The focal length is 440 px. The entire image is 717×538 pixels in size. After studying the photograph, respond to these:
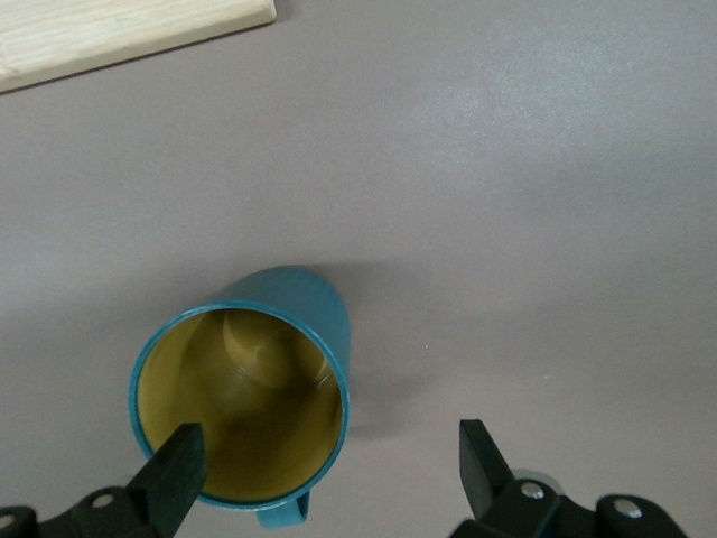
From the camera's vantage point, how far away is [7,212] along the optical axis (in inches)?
9.41

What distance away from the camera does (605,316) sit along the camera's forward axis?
0.805 ft

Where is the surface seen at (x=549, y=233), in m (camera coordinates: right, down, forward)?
(0.104, -0.021, 0.239)

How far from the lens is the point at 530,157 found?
23.3 centimetres

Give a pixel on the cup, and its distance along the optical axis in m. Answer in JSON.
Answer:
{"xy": [241, 405], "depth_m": 0.225}

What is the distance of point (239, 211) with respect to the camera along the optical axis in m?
0.24

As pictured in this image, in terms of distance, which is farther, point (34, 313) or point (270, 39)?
point (34, 313)

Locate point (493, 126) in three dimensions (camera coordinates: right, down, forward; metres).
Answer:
(0.070, -0.077, 0.230)

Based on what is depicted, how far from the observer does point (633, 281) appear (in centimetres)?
24.2

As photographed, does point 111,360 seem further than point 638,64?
Yes

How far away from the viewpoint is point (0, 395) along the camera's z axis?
0.26 metres

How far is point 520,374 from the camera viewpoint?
252mm

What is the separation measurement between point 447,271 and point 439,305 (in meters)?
0.02

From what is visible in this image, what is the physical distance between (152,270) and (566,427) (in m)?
0.26

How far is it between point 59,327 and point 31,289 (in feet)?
0.09

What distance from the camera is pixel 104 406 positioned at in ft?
0.85

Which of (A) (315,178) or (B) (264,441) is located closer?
(B) (264,441)

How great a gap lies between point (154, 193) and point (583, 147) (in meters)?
0.23
